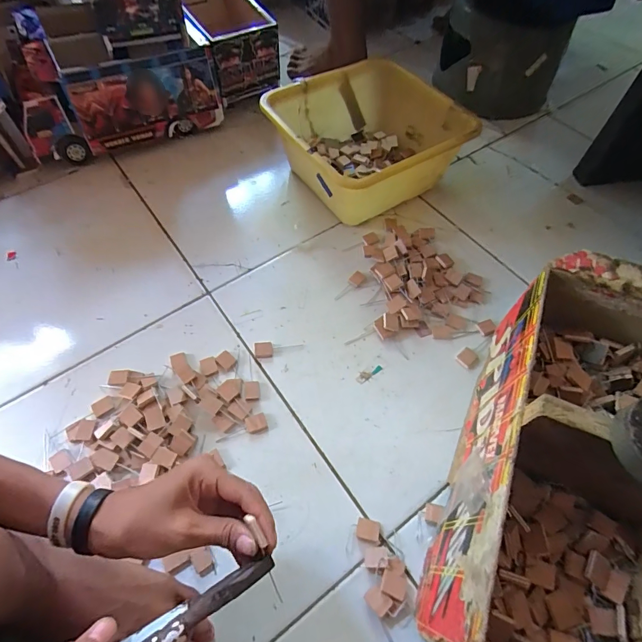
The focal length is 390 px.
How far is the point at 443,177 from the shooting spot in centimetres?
69.5

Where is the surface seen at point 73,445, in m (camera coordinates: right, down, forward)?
(-0.295, 0.148, 0.471)

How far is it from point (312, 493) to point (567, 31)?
0.879 metres

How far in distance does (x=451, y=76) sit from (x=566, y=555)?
2.822 feet

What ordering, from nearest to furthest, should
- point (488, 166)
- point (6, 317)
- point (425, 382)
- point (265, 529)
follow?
point (265, 529) < point (425, 382) < point (6, 317) < point (488, 166)

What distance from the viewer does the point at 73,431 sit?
1.562 feet

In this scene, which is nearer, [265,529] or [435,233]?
[265,529]

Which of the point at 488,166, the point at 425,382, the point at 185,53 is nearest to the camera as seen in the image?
the point at 425,382

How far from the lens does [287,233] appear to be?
0.641 m

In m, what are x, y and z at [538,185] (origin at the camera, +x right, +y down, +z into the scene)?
(0.387, -0.241, 0.703)

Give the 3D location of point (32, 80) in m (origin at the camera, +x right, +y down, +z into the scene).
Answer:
(-0.459, -0.382, 0.627)

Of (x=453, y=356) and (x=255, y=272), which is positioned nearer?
(x=453, y=356)

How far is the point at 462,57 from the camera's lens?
0.784m

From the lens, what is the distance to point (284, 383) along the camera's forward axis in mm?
515

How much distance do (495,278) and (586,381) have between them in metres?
0.236

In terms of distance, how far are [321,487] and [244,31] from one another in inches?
30.45

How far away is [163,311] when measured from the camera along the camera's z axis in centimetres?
57.1

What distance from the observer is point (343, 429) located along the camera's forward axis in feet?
1.587

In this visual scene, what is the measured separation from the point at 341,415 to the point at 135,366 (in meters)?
0.279

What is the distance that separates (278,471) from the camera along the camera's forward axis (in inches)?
17.99

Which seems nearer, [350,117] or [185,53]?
[185,53]

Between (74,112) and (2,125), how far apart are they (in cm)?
13.1

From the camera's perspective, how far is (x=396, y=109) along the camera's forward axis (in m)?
0.710
